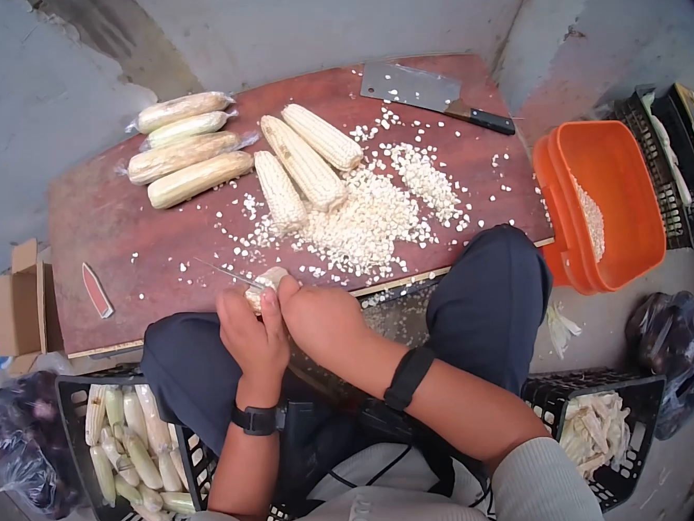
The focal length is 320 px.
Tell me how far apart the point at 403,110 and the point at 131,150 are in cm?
51.4

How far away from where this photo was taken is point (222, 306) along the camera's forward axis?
1.066 ft

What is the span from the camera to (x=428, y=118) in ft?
1.677

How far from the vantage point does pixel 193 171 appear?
0.436 metres

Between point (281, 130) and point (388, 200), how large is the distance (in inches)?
7.64

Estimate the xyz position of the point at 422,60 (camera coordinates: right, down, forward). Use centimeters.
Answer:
(16.5, -39.2, 52.8)

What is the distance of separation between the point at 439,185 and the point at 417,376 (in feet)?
1.053

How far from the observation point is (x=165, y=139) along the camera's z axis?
1.483 feet

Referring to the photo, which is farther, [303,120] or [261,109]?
[261,109]

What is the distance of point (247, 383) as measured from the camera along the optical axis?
13.67 inches

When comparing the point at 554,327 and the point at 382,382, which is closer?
the point at 382,382

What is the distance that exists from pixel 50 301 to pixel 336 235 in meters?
0.742

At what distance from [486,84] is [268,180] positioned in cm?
47.1

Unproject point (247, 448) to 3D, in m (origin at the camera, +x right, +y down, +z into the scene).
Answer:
(-0.113, 0.227, 0.324)

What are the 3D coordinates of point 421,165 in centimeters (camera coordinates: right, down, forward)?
(12.6, -15.4, 49.8)

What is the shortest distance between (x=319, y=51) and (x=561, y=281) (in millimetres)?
628

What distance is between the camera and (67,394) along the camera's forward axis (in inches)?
19.40

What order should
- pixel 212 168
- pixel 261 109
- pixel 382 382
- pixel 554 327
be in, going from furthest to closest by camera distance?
pixel 554 327
pixel 261 109
pixel 212 168
pixel 382 382

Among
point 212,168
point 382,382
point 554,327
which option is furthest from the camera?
point 554,327

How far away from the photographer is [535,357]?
2.501 feet

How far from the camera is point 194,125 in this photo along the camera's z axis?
453 millimetres

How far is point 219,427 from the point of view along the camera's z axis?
0.348 meters

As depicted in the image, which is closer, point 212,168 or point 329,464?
point 329,464
